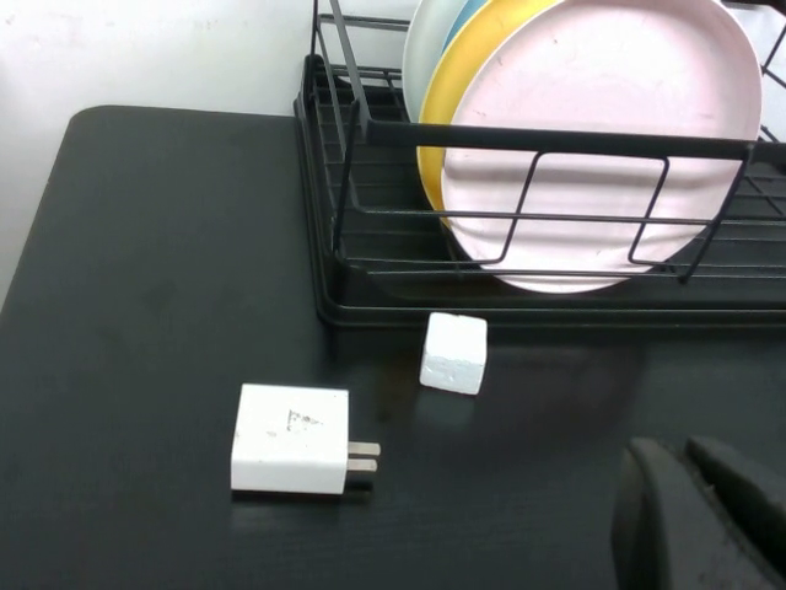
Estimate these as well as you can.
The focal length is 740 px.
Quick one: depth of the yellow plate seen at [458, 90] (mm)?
It's 436 millimetres away.
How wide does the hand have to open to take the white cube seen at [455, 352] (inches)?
1.3 inches or so.
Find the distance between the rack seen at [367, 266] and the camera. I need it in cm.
It's 48.6 centimetres away.
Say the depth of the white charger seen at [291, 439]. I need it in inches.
Somewhere near 13.5 inches.
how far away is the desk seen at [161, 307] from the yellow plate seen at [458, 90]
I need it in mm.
Straight line: 219 millimetres.
